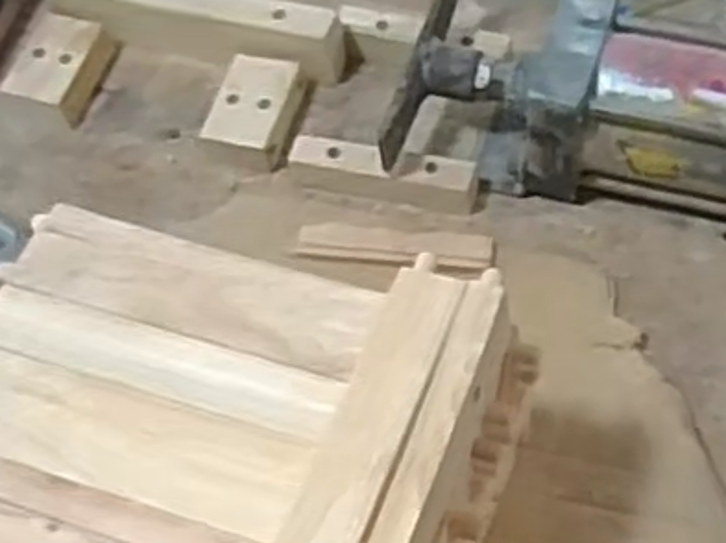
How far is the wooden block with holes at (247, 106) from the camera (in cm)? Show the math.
Edge pixels: (278, 59), (234, 162)
Actual span: about 7.7 cm
Span in the image = sqrt((278 - 234)^2 + (162 - 59)^2) = 112 px
Focal length: about 1150 px
Depth = focal length * actual span / span in the image = 1150 * 7.7 / 112 = 79.1 cm
